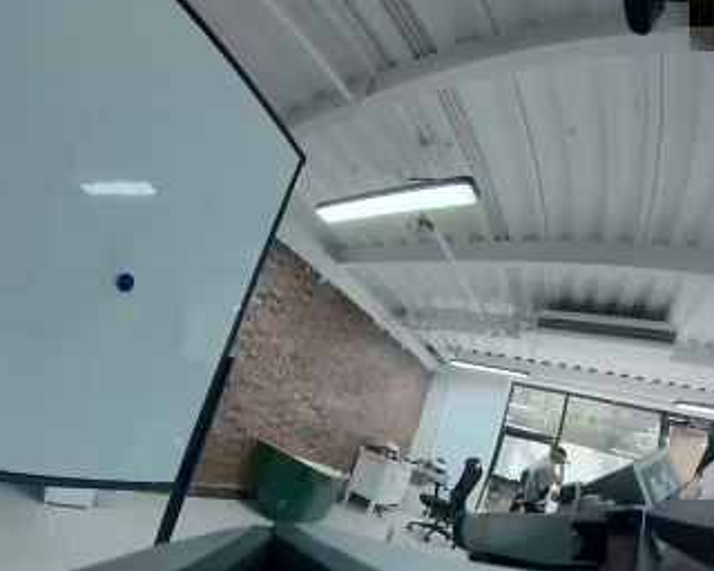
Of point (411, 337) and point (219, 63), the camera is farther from point (411, 337).
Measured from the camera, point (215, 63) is 67.1 cm away.
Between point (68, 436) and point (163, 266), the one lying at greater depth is point (163, 266).
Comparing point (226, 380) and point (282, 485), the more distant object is point (282, 485).
